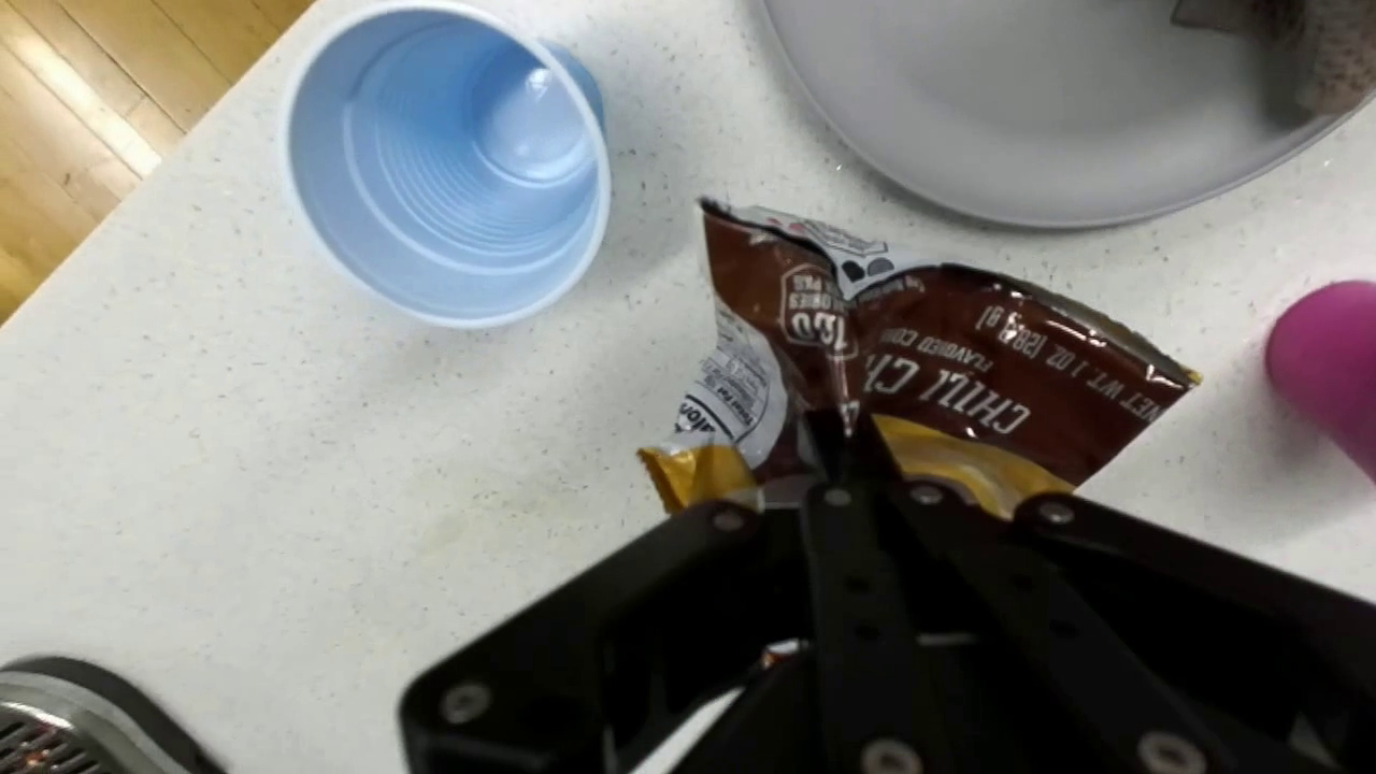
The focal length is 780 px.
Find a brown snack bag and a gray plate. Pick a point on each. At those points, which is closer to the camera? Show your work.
Brown snack bag: pixel (1011, 388), depth: about 16.2 cm
Gray plate: pixel (1058, 114), depth: about 30.9 cm
Compare the depths: 16.2 < 30.9
Answer: brown snack bag
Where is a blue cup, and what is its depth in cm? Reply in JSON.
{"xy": [446, 162], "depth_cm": 30.0}
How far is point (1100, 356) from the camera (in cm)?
15.7
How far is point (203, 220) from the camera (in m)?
0.354
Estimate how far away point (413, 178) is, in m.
0.277
